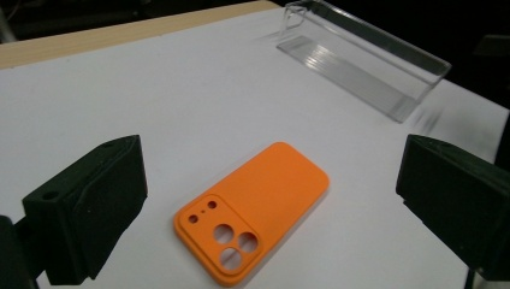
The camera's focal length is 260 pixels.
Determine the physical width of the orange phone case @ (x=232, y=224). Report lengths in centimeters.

7.4 centimeters

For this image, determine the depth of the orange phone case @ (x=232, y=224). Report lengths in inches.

8.6 inches

